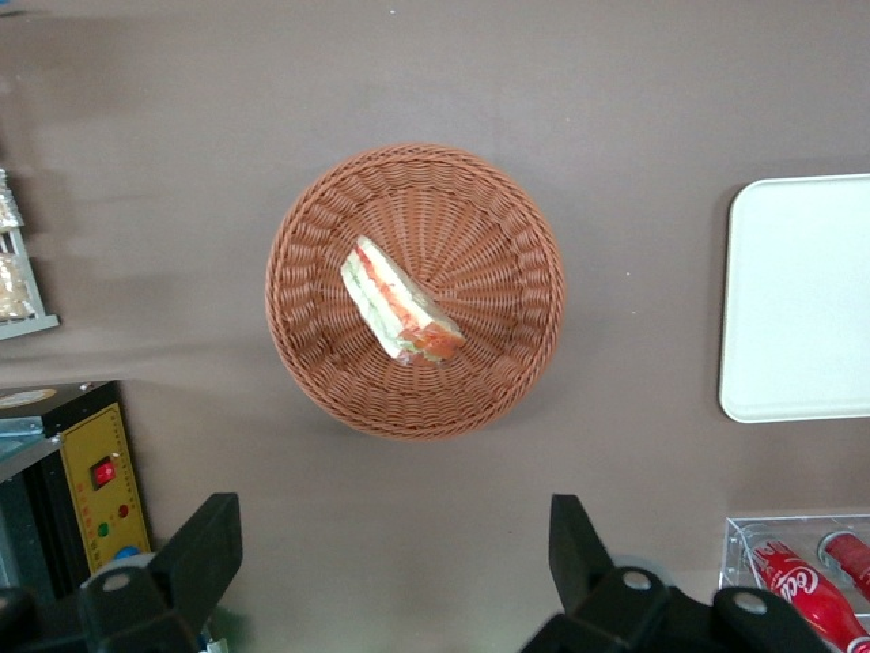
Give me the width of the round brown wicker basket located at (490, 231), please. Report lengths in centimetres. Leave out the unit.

29

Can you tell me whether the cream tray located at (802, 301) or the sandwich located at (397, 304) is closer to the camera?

sandwich

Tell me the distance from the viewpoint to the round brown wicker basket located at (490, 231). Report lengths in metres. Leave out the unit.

0.54

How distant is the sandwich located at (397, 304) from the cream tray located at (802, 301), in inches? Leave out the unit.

17

